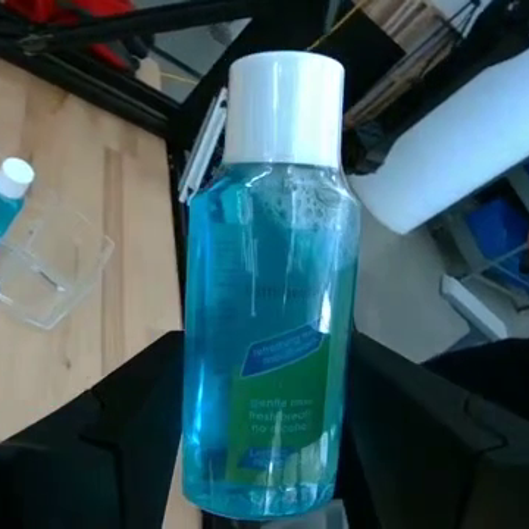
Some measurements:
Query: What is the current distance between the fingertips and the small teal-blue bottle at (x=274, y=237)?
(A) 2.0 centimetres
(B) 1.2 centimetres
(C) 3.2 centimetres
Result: C
